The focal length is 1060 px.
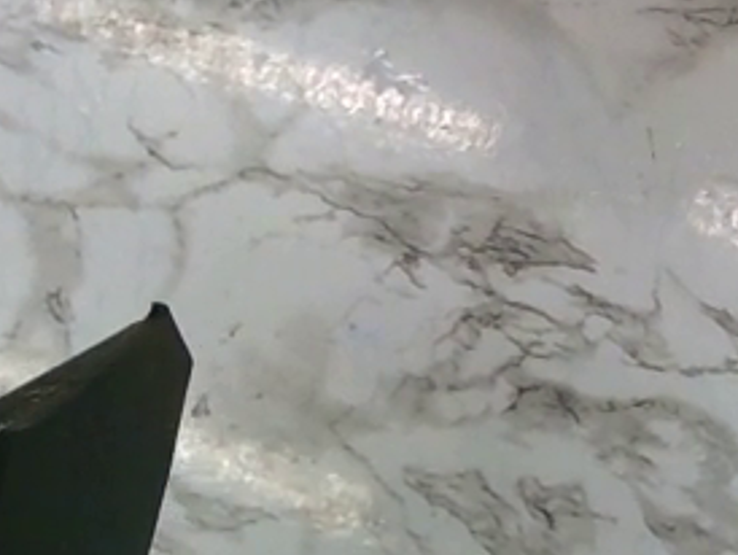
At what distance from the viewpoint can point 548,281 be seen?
37.6 cm

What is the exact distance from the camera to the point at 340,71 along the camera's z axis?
1.301ft

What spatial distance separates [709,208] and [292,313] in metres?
0.157

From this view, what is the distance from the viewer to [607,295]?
37.1cm

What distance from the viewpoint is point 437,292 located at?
386mm

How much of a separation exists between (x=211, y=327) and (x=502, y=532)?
5.14 inches

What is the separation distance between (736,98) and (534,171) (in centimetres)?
7.7

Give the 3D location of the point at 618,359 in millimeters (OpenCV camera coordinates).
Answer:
(88, 29, 369)

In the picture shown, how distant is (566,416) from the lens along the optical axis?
0.374 m

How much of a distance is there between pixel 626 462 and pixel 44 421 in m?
0.288

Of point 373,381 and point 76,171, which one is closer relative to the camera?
point 373,381

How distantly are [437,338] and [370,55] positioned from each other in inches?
4.24

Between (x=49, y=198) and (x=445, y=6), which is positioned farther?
(x=49, y=198)

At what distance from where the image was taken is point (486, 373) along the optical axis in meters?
0.381

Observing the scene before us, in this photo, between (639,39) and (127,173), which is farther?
(127,173)

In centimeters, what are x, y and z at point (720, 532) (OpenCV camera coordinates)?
(12.2, 8.8, 36.0)

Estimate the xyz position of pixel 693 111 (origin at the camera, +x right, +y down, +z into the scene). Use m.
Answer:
(0.116, -0.059, 0.364)

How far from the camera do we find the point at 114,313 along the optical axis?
0.417 m

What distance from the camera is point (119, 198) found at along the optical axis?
0.418 m

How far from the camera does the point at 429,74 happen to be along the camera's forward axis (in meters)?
0.388

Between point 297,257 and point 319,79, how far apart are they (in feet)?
0.219
